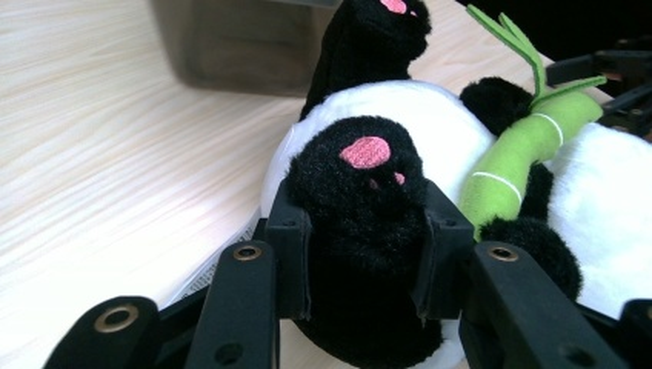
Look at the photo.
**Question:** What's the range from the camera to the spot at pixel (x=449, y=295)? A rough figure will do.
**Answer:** 0.08 m from the camera.

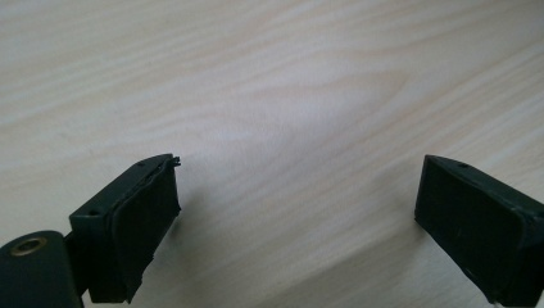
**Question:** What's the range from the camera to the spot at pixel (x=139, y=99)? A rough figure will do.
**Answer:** 0.12 m from the camera.

